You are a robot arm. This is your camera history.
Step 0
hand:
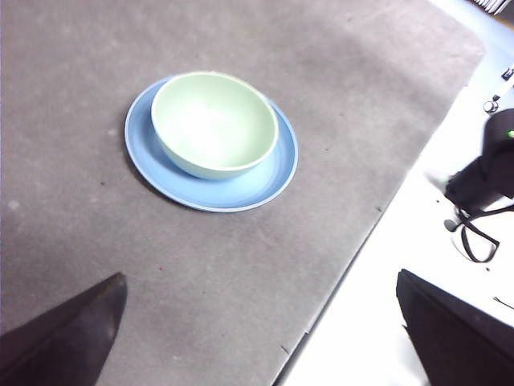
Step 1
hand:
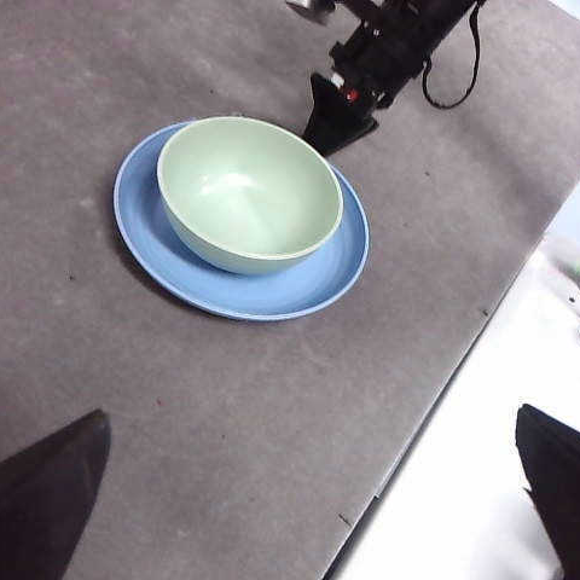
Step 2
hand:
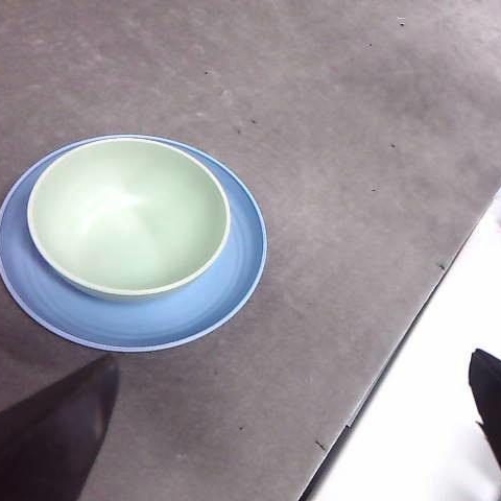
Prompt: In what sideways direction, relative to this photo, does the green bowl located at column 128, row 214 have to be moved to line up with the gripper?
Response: right

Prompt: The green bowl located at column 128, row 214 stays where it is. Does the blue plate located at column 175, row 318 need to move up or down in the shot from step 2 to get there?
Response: up

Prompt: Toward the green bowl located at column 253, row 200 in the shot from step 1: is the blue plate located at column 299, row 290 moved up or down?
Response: up

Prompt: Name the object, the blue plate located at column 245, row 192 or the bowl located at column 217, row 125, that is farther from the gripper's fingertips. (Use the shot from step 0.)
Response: the bowl

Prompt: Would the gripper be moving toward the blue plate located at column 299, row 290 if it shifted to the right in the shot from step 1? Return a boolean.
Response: false

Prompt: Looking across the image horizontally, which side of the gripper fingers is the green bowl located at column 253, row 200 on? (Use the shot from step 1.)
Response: left

